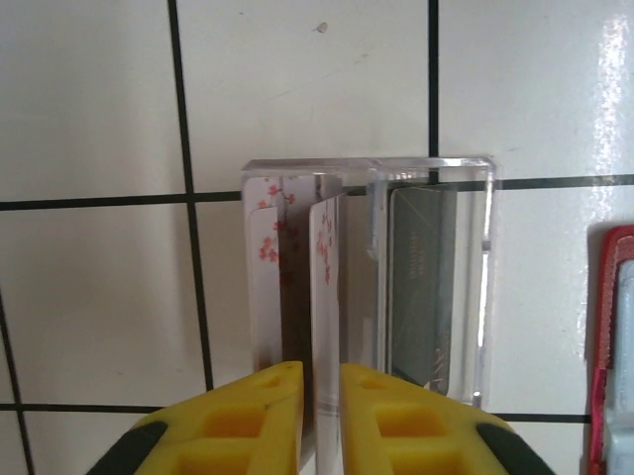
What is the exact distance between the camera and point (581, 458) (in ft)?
0.548

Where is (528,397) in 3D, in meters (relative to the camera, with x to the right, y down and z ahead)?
(0.091, 0.067, 0.165)

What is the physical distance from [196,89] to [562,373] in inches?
7.50

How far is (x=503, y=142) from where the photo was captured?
0.488ft

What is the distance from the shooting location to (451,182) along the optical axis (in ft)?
0.502

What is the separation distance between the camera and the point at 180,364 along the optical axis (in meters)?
0.180

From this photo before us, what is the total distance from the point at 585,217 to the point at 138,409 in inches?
8.38

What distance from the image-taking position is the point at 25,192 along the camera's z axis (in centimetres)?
17.3

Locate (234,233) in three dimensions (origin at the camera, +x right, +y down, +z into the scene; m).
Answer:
(-0.034, -0.003, 0.166)

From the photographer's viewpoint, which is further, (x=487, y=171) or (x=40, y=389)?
(x=40, y=389)

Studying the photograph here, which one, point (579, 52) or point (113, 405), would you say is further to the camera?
point (113, 405)

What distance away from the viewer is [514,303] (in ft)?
0.522

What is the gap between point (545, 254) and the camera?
0.154 metres

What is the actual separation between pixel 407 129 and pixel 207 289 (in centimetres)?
10.7

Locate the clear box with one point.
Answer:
(466,165)

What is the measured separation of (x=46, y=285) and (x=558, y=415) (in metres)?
0.235

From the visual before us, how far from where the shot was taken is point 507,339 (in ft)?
0.531

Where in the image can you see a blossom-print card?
[326,258]
